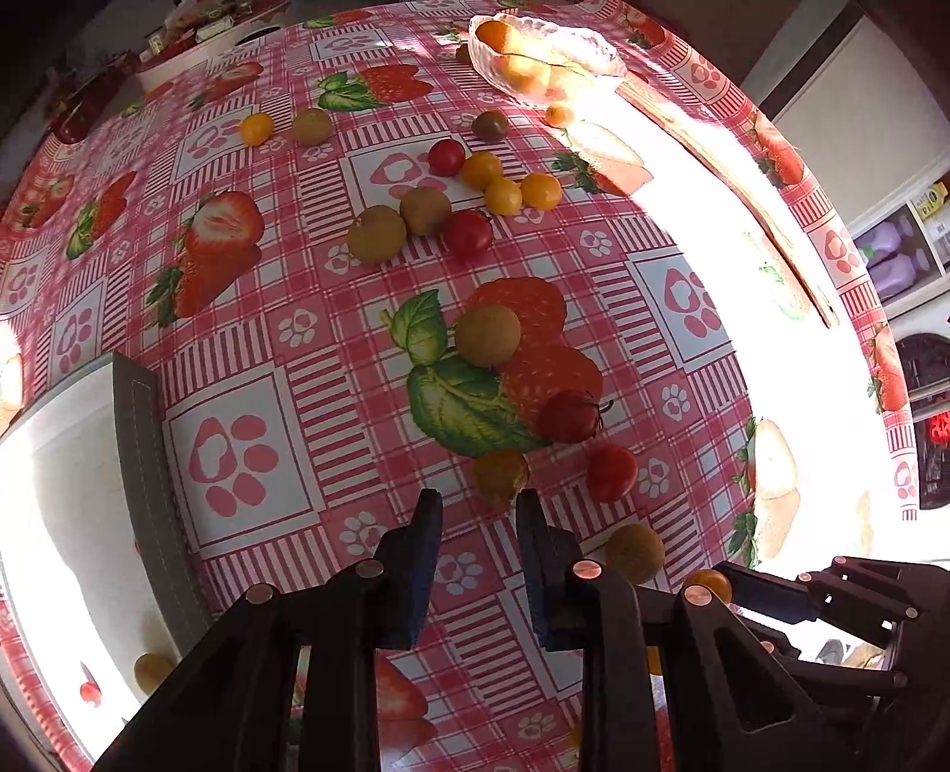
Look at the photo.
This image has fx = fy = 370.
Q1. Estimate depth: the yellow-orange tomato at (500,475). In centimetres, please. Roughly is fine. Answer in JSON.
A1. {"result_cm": 14}

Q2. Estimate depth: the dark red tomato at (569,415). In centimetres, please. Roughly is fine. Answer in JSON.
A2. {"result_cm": 14}

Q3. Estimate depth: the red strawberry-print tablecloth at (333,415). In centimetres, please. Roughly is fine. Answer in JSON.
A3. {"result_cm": 14}

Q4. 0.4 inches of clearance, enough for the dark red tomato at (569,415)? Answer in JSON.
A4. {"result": false}

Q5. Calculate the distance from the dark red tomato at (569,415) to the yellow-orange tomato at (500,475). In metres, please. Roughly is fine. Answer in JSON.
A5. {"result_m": 0.03}

